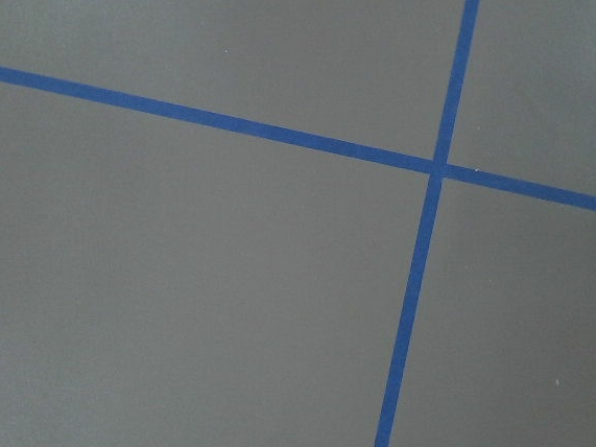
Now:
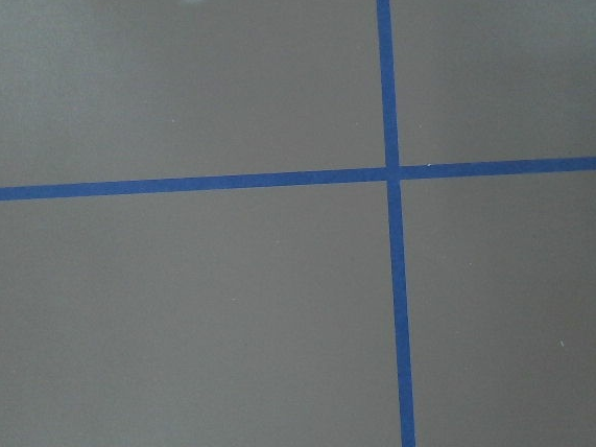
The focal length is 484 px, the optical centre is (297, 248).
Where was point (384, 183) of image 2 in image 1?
[426, 176]
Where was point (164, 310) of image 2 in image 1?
[166, 247]
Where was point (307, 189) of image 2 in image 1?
[347, 161]
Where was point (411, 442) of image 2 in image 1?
[384, 443]
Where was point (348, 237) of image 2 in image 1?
[375, 221]
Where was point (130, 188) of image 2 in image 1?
[163, 110]
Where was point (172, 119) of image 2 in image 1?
[226, 50]
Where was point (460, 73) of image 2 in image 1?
[531, 86]
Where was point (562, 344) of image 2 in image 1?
[556, 382]
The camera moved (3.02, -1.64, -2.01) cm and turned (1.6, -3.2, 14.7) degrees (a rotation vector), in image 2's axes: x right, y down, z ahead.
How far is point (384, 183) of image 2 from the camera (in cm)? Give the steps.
In image 1: (426, 176)
Lens distortion: small
Without the rotation = (426, 176) rotated by (-1.6, 3.2, -14.7) degrees = (433, 154)
Disparity in x = 433 - 384 = 49 px
Pixels from centre = 433 - 297 = 136 px
Depth = (focal length * move right - pixels from centre * move ahead) / disparity = (484 * 3.02 - 136 * (-2.01)) / 49 = (1461.68 - (-273.36)) / 49 = 1735.04 / 49 = 35.4 cm
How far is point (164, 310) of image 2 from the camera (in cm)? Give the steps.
In image 1: (166, 247)
Lens distortion: small
Without the rotation = (166, 247) rotated by (-1.6, 3.2, -14.7) degrees = (200, 290)
Disparity in x = 200 - 164 = 36 px
Pixels from centre = 200 - 297 = -97 px
Depth = (focal length * move right - pixels from centre * move ahead) / disparity = (484 * 3.02 - (-97) * (-2.01)) / 36 = (1461.68 - 194.97) / 36 = 1266.71 / 36 = 35.2 cm
